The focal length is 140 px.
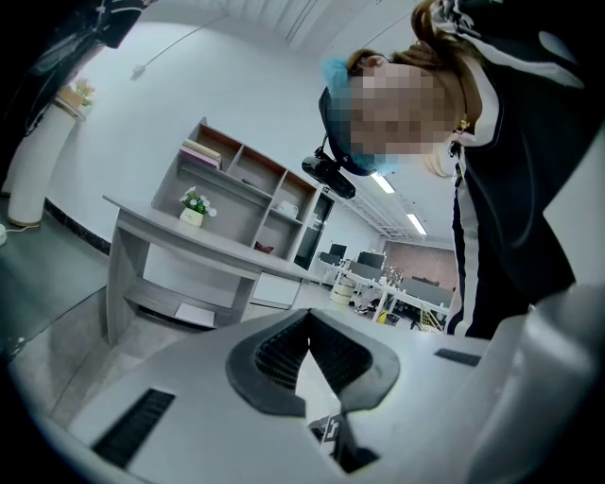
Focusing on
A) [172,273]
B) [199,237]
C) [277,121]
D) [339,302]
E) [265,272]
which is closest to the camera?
[199,237]

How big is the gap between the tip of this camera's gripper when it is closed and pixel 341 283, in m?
3.264

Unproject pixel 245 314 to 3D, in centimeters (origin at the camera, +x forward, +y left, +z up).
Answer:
(57.0, 26.5, -32.9)

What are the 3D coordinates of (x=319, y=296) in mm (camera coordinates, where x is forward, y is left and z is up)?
(3203, -337, -1305)

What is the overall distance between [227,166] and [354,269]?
9.285ft

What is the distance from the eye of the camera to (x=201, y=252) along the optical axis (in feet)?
1.507

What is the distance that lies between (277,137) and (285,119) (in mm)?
195

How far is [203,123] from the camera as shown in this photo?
59.7 cm

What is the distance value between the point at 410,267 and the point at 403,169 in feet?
11.390

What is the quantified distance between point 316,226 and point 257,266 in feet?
12.244

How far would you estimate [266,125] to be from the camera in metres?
0.869

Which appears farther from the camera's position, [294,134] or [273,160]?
[294,134]

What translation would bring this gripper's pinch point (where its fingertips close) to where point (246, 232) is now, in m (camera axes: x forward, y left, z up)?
(0.789, 0.392, 0.111)

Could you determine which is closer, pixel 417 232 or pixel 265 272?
pixel 265 272

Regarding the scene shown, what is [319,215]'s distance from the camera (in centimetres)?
423.6

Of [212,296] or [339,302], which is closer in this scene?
[212,296]

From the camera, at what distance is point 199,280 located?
0.785 m

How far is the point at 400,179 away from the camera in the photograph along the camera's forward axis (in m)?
2.449

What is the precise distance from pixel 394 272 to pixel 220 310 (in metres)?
2.766

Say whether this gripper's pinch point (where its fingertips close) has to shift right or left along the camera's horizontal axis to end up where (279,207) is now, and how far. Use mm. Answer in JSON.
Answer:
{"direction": "left", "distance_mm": 171}

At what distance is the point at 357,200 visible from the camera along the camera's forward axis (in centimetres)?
401.7

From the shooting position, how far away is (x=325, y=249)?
14.008 feet

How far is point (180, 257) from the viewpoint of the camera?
0.720m

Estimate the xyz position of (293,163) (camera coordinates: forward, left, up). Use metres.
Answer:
(1.008, 0.085, 0.594)

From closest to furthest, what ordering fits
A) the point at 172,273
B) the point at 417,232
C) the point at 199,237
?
1. the point at 199,237
2. the point at 172,273
3. the point at 417,232

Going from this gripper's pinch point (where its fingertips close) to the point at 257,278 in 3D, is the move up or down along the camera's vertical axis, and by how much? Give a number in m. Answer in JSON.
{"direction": "down", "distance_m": 0.105}

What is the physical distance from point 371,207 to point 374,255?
6.130ft
